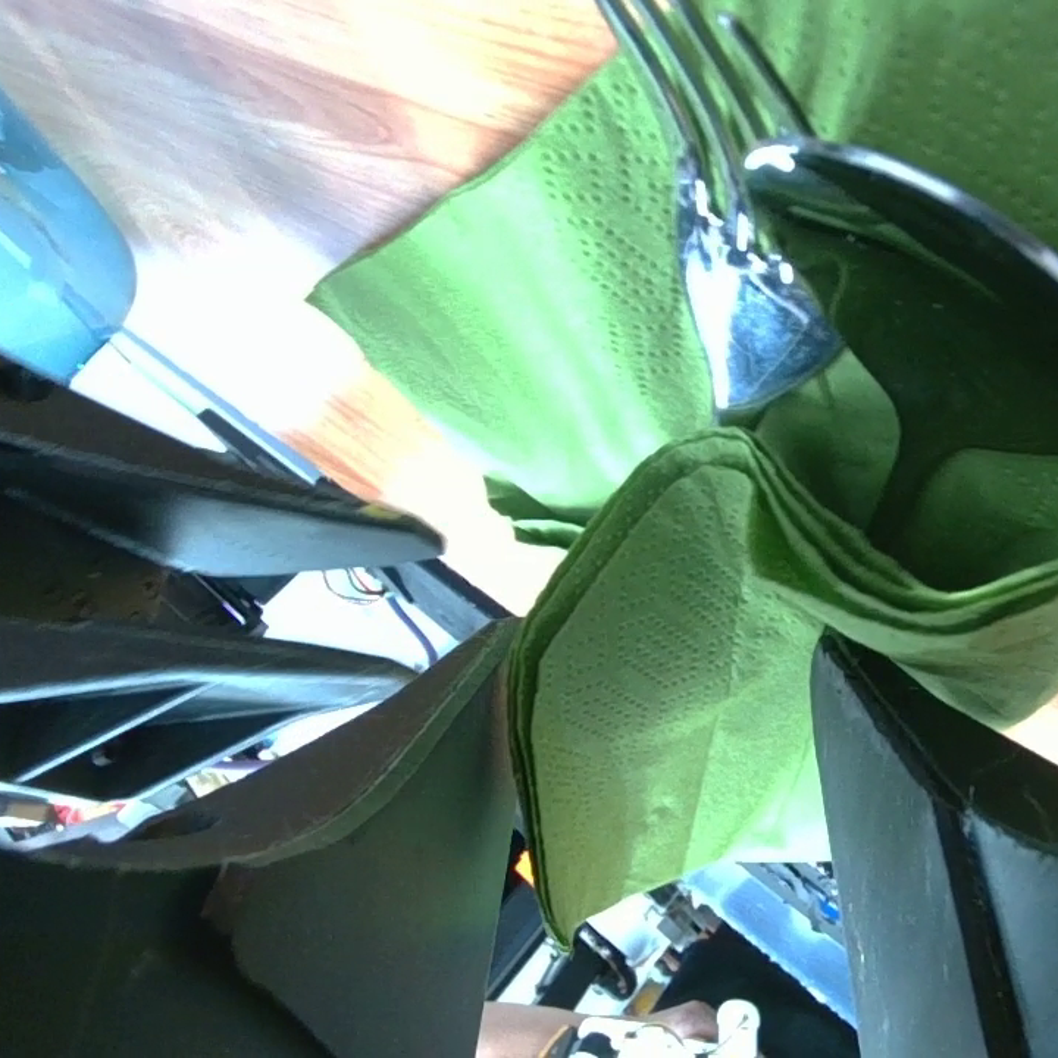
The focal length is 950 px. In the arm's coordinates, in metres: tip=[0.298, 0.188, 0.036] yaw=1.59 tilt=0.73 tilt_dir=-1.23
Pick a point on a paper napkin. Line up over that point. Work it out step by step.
Paper napkin: pixel (692, 595)
Where the gripper would land: (667, 634)
Offset right in the image ~ 0.002 m
Offset up in the image ~ 0.016 m
Image right, in the arm's axes = (cos(yaw), sin(yaw)) = (cos(1.59), sin(1.59)) = (-0.019, 1.000)
Image up, in the arm's axes = (-sin(yaw), cos(yaw)) = (-1.000, -0.019)
Move = offset right * image right + offset up * image up = 0.002 * (-0.019, 1.000) + 0.016 * (-1.000, -0.019) = (-0.016, 0.002) m
New position = tip + move = (0.298, 0.188) + (-0.016, 0.002) = (0.282, 0.190) m
Distance to move = sqrt((-0.016)**2 + 0.002**2) = 0.016 m
Lined up before moving (within 0.02 m)? 0.016 < 0.02, so yes
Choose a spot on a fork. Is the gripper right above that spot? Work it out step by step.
Fork: pixel (741, 299)
Where the gripper would land: (667, 634)
Offset right in the image ~ -0.004 m
Offset up in the image ~ 0.060 m
Image right, in the arm's axes = (cos(yaw), sin(yaw)) = (cos(1.59), sin(1.59)) = (-0.019, 1.000)
Image up, in the arm's axes = (-sin(yaw), cos(yaw)) = (-1.000, -0.019)
Move = offset right * image right + offset up * image up = -0.004 * (-0.019, 1.000) + 0.060 * (-1.000, -0.019) = (-0.060, -0.005) m
New position = tip + move = (0.298, 0.188) + (-0.060, -0.005) = (0.238, 0.183) m
Distance to move = sqrt((-0.060)**2 + (-0.005)**2) = 0.060 m
Lined up (within 0.02 m)? 0.060 >= 0.02, so no
